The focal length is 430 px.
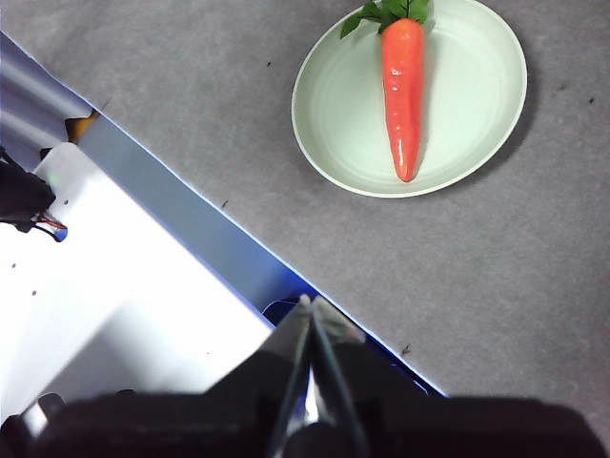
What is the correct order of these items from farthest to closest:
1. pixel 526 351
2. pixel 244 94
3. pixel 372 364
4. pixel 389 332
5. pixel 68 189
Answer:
pixel 68 189 > pixel 244 94 > pixel 389 332 > pixel 526 351 > pixel 372 364

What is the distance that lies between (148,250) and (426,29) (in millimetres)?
346

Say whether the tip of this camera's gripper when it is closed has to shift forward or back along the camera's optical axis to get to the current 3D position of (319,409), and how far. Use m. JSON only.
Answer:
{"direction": "back", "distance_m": 0.025}

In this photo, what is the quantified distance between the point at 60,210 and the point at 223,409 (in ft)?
1.700

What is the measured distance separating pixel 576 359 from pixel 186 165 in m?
0.384

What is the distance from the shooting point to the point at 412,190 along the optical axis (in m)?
0.355

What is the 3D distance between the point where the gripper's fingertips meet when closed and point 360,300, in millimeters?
230

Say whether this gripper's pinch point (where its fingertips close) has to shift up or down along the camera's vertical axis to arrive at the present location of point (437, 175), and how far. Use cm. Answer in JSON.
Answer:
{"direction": "up", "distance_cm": 7.0}

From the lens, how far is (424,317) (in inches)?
13.32

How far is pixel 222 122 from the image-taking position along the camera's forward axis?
454 millimetres

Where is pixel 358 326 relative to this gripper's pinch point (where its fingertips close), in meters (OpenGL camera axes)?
(0.038, -0.057, -0.223)

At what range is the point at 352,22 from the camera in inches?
16.20

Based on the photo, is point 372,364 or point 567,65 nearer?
point 372,364

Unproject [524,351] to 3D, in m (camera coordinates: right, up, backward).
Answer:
(0.152, -0.089, -0.310)

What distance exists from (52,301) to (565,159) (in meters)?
0.504

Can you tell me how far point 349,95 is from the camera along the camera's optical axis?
41.4 centimetres

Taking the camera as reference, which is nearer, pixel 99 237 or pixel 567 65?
pixel 567 65

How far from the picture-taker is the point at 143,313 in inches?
16.46

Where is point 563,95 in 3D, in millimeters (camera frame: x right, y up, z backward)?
(204, 107, -351)

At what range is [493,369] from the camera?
314mm

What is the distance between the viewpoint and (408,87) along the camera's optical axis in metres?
0.364

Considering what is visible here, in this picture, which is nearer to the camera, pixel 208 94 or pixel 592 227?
pixel 592 227

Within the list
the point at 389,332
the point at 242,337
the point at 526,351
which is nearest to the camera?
the point at 526,351

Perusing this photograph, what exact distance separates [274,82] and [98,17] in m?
0.296

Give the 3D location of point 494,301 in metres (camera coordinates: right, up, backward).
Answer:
(0.137, -0.055, -0.326)

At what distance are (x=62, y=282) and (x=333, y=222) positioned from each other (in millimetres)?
300

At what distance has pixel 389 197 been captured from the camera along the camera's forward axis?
1.171 ft
